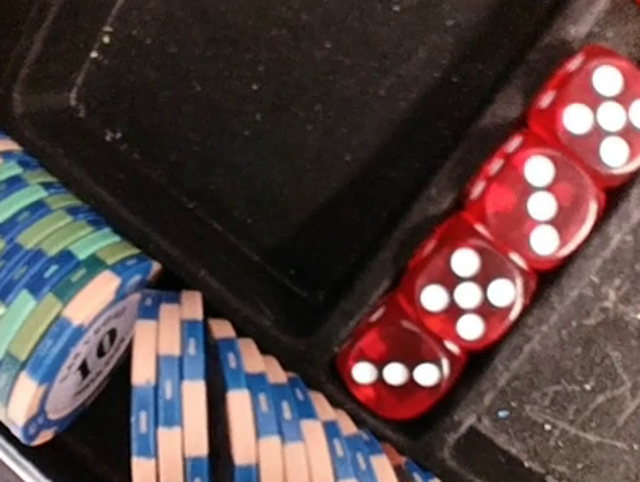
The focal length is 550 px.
Check whether the distance from the camera to point (x=404, y=323) exceeds 18cm. (yes/no) No
Let me check the distance from point (x=373, y=367) to point (x=527, y=226). Measure in centimetres. Number only. 3.5
Which one is more in the foreground, point (x=57, y=210) or point (x=297, y=286)? point (x=57, y=210)
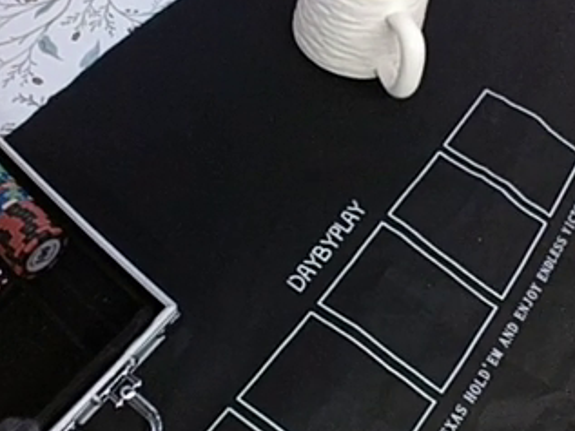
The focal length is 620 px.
Check whether the distance from the camera to point (x=334, y=305) exceeds 20cm. (yes/no) Yes
Let me check the distance from point (x=267, y=167) to point (x=516, y=314). Measure in centimetres. Number only. 19.2
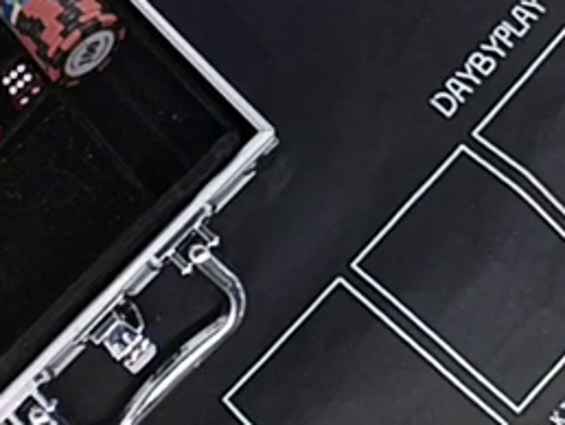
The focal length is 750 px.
Check whether the distance from the camera to point (x=325, y=110) exceeds 10cm. (yes/no) Yes
Let me check the distance from point (x=187, y=250) to point (x=421, y=388). Measure in centimetres. Number only. 10.9
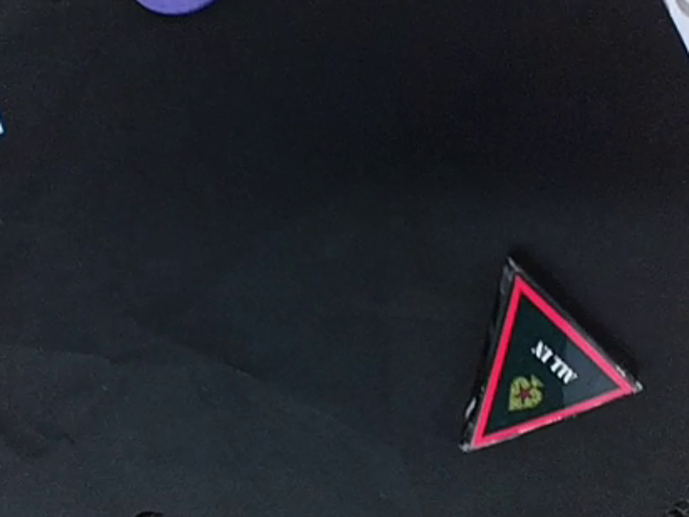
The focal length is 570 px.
Check whether the distance from the camera to point (x=607, y=279) exceeds 28cm. (yes/no) No
Let me check the distance from point (x=163, y=12) to point (x=238, y=225). Measure in centimetres. Number only. 8.2
